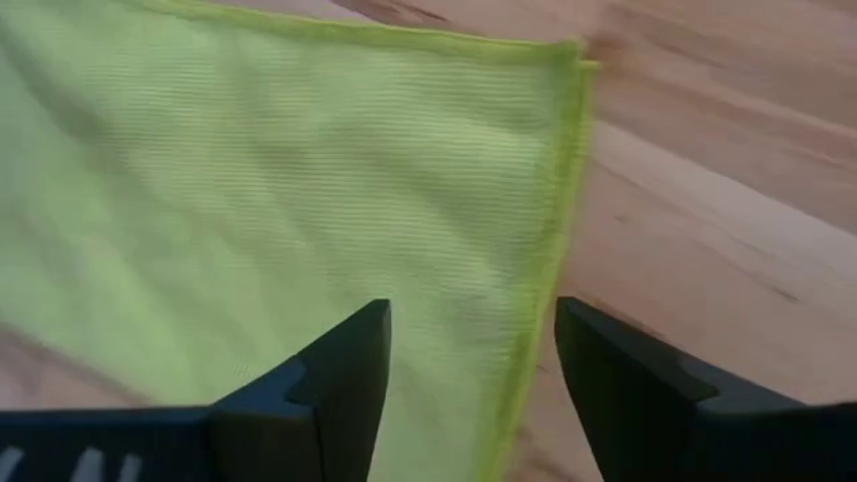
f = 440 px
Input: How far must I push the gripper forward so the fingertips line up with the green towel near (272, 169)?
Output: That'd be 57 millimetres.
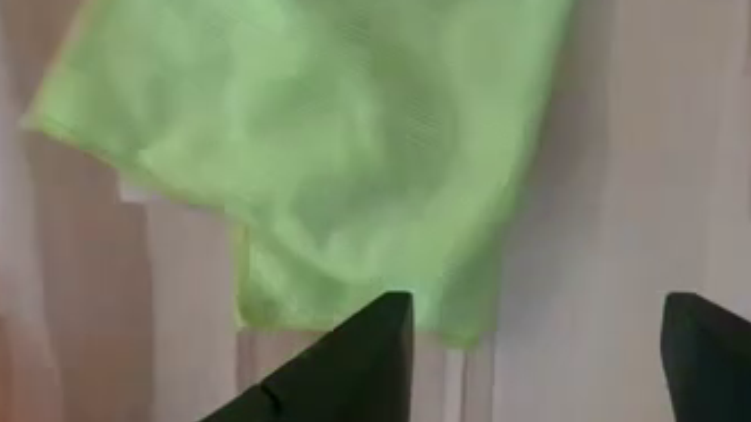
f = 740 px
Input: How far must I push the gripper forward so the fingertips line up with the green towel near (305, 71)?
Output: That'd be 171 millimetres.
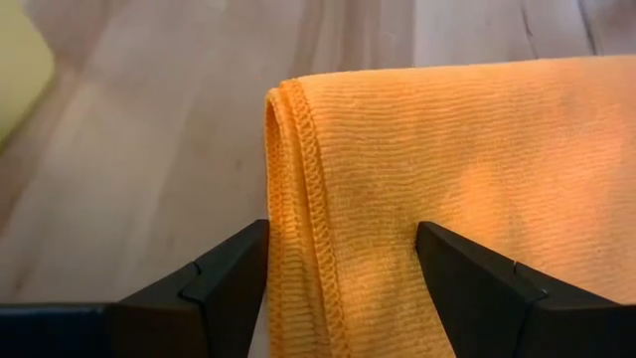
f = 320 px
Input: How far must I push the gripper forward so the fingertips line up with the towel near (484, 148)?
Output: That'd be 17 millimetres.
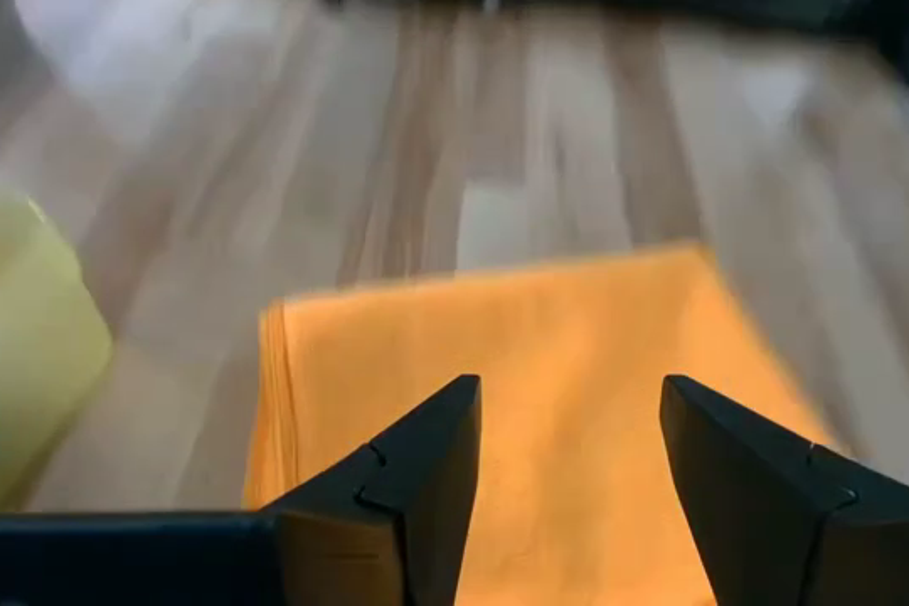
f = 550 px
Input: How far must I push the gripper forward so the fingertips line up with the orange cloth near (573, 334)?
Output: That'd be 130 millimetres.
